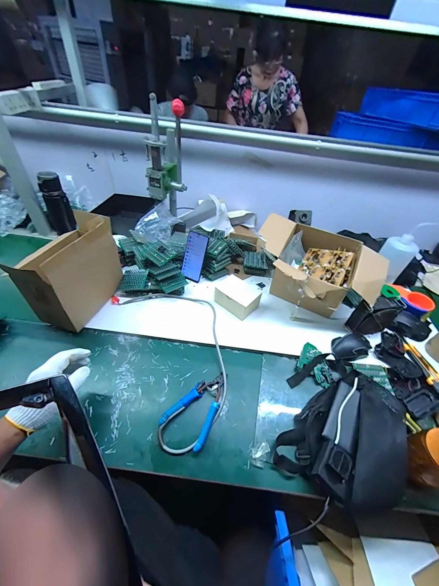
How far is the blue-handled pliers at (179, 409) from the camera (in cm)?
55.3
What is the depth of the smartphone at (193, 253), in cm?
79.9
